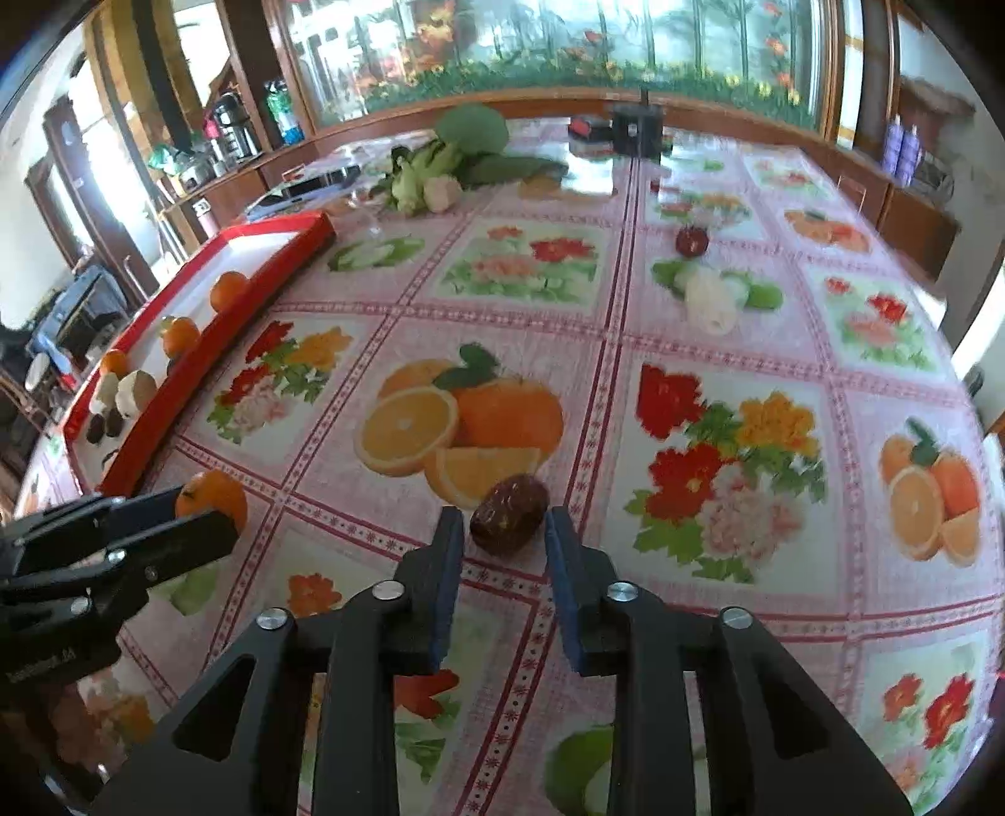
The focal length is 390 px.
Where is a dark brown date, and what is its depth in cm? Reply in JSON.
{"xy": [509, 513], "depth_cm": 12.1}
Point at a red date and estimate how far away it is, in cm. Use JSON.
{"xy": [691, 240], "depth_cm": 20.4}
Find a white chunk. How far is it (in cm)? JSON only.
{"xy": [711, 305], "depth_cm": 15.9}
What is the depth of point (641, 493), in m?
0.134
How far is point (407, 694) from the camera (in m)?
0.103
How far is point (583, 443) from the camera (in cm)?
15.0
